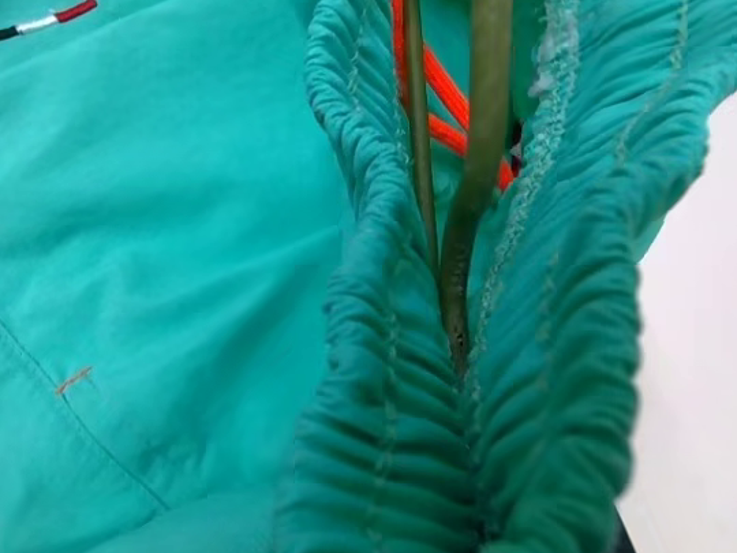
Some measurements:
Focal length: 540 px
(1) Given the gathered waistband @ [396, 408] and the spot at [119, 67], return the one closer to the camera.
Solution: the gathered waistband @ [396, 408]
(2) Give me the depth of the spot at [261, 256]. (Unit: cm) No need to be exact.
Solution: approximately 13 centimeters
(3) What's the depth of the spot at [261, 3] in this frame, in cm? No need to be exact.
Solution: approximately 15 centimeters
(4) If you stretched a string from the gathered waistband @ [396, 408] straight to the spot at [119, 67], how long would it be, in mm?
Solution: approximately 121 millimeters
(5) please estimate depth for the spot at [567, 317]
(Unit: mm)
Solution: approximately 68 millimeters
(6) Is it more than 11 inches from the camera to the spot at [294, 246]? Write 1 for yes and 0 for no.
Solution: 0
